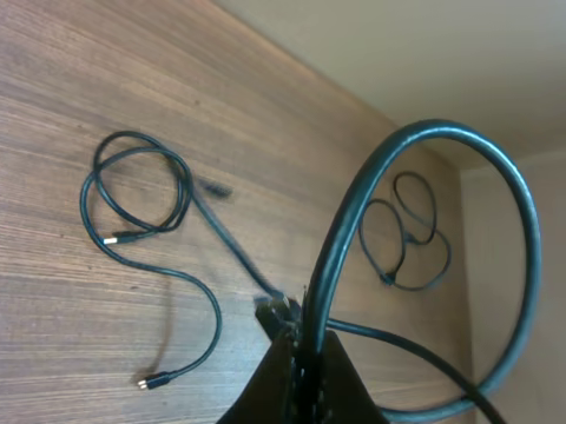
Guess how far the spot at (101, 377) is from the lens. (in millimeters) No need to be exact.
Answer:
About 358 millimetres
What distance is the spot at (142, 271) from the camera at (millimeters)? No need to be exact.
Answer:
About 398 millimetres
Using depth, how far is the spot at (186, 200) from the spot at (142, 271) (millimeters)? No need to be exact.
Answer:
About 92 millimetres
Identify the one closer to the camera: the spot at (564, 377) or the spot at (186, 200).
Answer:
The spot at (186, 200)
